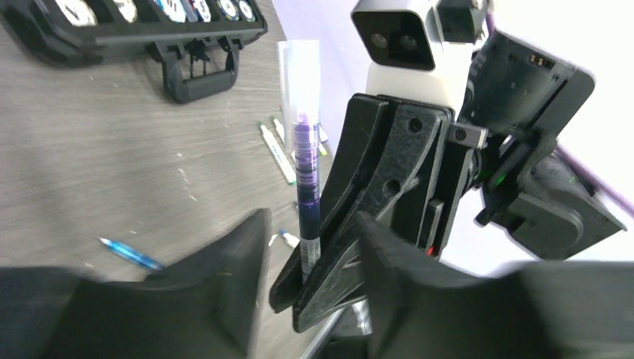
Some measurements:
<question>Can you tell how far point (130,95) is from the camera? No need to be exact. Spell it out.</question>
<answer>thirty-three centimetres</answer>
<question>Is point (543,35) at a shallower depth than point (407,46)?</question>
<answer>no</answer>
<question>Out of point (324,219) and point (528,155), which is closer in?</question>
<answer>point (324,219)</answer>
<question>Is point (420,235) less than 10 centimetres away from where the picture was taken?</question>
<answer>no</answer>
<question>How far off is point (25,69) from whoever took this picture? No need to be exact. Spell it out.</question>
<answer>twenty-six centimetres</answer>
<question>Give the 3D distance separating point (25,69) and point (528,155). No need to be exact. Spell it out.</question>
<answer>thirty-nine centimetres</answer>
